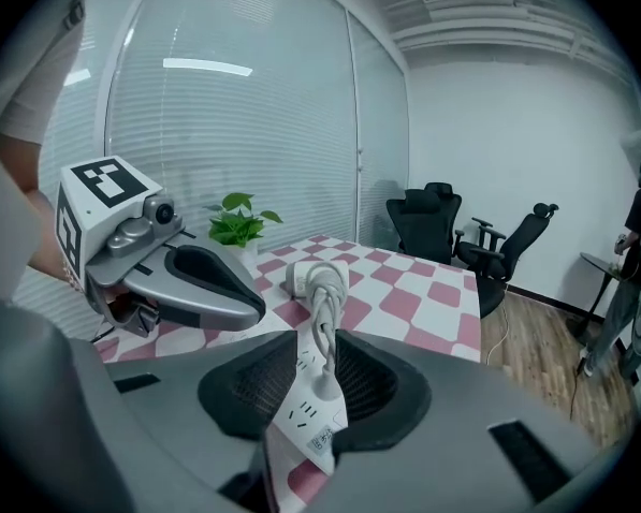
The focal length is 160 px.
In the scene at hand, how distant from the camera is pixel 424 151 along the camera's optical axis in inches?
59.07

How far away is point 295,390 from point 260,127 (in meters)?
0.673

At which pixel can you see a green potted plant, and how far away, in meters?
[237, 220], 0.343 meters

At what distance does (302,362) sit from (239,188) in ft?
1.692

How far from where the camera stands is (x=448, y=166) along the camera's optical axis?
141.5cm

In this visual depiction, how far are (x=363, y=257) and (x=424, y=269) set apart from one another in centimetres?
16.7

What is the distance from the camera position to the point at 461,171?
1346 mm

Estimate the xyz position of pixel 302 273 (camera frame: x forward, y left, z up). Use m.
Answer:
(0.270, 0.030, -0.028)

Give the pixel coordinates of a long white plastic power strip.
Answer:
(303, 413)

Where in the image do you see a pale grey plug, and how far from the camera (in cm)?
(325, 383), 12.7 cm

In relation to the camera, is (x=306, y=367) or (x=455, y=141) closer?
(x=306, y=367)

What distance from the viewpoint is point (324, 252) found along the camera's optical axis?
0.496m

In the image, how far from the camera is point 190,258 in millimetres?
116

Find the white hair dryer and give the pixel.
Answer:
[316, 277]

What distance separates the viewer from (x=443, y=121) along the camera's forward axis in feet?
4.036

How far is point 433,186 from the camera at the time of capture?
1580 mm

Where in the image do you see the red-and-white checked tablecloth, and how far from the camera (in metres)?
(425, 299), 0.267 metres

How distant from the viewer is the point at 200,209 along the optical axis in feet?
1.309

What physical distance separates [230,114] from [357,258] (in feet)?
1.953

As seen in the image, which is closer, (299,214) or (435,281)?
(435,281)

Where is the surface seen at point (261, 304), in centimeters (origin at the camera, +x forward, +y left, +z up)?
(12.1, 4.6, -3.8)

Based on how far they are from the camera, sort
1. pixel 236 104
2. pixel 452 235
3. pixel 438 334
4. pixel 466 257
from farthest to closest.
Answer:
1. pixel 452 235
2. pixel 466 257
3. pixel 236 104
4. pixel 438 334
